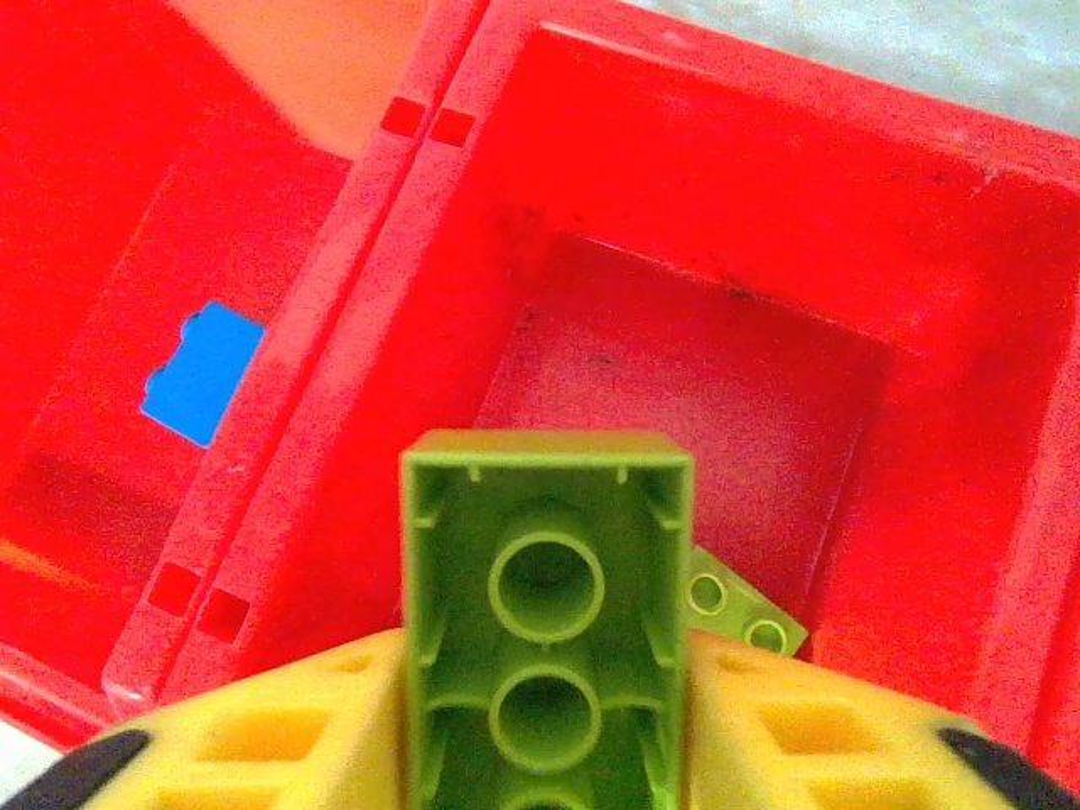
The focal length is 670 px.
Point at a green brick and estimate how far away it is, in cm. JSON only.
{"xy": [549, 535], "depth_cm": 7.6}
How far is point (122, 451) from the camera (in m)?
0.189
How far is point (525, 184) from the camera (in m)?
0.148
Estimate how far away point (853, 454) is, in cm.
17.2
